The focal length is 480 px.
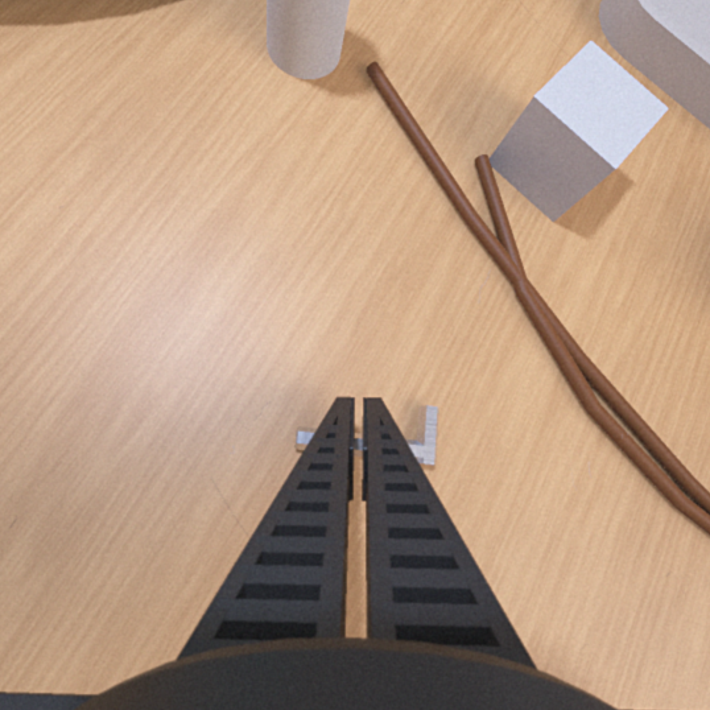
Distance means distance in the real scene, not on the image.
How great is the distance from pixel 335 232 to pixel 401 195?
0.027m

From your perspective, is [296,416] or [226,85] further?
[226,85]

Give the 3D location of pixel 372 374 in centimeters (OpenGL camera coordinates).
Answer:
(0.5, -0.6, -14.5)

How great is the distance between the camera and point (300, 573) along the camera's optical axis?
6.9cm

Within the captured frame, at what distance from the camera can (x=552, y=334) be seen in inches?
6.05

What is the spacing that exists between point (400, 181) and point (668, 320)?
104 millimetres

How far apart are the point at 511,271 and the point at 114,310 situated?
12.2cm

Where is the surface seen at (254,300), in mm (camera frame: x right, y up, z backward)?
(-30, 16, -144)

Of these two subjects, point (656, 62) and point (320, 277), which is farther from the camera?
point (656, 62)

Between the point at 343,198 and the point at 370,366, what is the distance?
0.056 meters

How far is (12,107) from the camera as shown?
0.472ft

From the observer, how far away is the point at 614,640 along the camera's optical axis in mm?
140

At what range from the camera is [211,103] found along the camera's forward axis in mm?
156

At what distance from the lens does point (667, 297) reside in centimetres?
17.1

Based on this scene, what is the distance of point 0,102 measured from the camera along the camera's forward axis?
0.144m

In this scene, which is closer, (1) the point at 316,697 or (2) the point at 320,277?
(1) the point at 316,697

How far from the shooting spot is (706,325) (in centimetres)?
17.1
